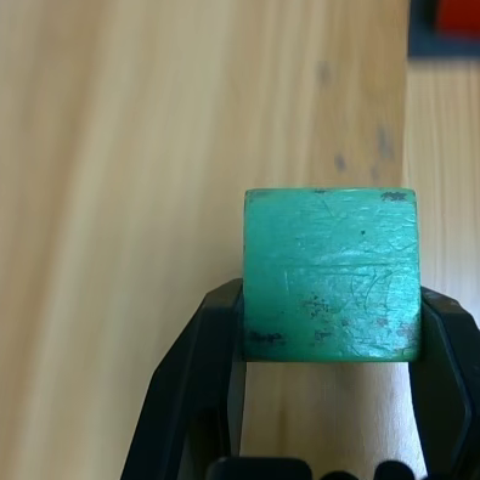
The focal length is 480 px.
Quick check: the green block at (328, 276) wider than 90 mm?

No.

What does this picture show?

A scuffed green block is held between the two black jaws of a gripper above a light wooden surface, with part of a red object on something dark blue in the top right corner.

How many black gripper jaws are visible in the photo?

Two

